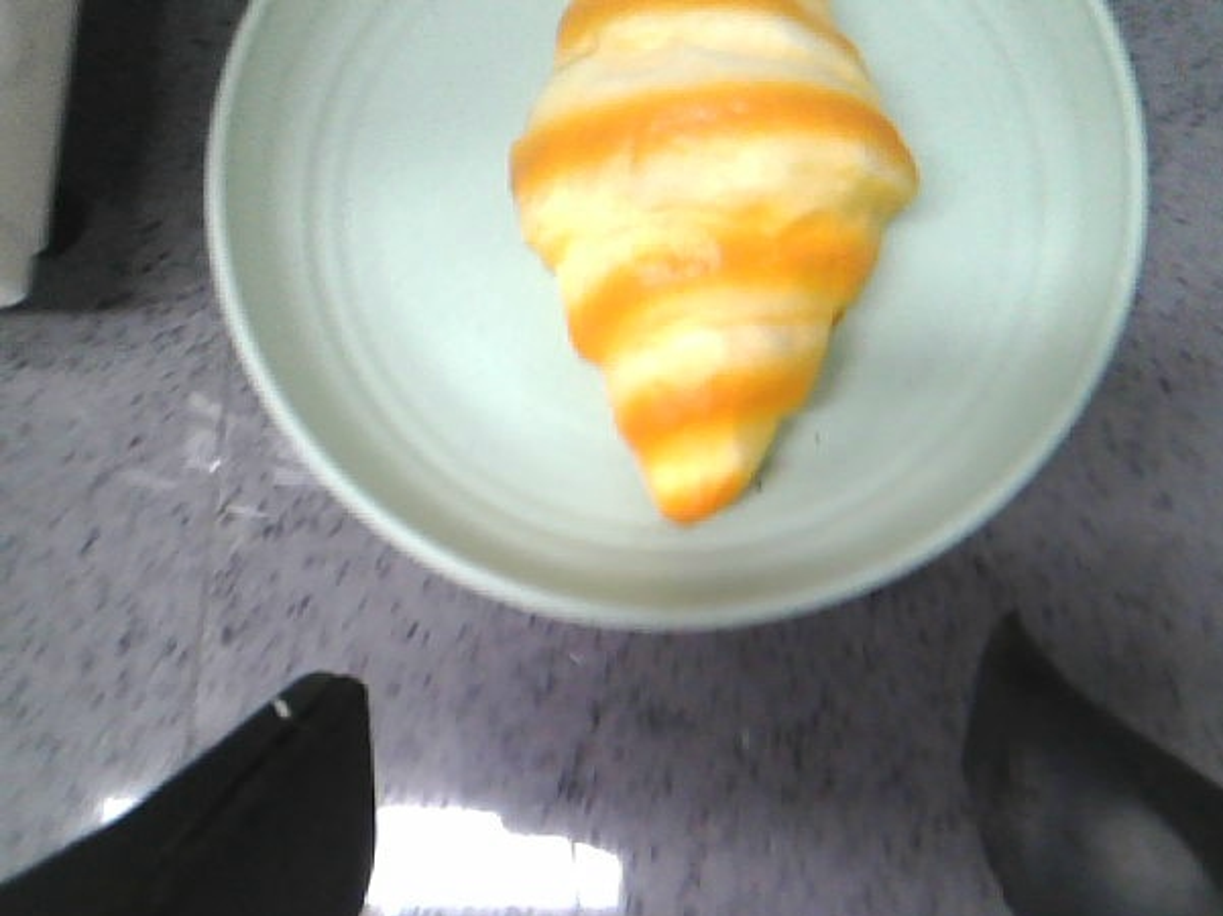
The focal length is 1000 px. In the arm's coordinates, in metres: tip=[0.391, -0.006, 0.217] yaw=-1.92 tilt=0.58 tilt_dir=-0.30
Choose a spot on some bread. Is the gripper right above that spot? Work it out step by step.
Bread: at (713, 172)
Spot straight below the gripper: (685, 715)
Gap right in the image ≈ 0.009 m
Gap up in the image ≈ 0.100 m
Image right, in the arm's axes = (cos(yaw), sin(yaw)) = (cos(-1.92), sin(-1.92)) = (-0.342, -0.940)
Image up, in the arm's axes = (-sin(yaw), cos(yaw)) = (0.940, -0.342)
Move = gap right × image right + gap up × image up = 0.009 × (-0.342, -0.940) + 0.100 × (0.940, -0.342) = (0.091, -0.043) m
Goal = tip + move = (0.391, -0.006) + (0.091, -0.043) = (0.482, -0.049) m
Length of the move = √(0.091² + (-0.043)²) = 0.101 m
Lined up (within 0.02 m)? 0.101 ≥ 0.02, so no
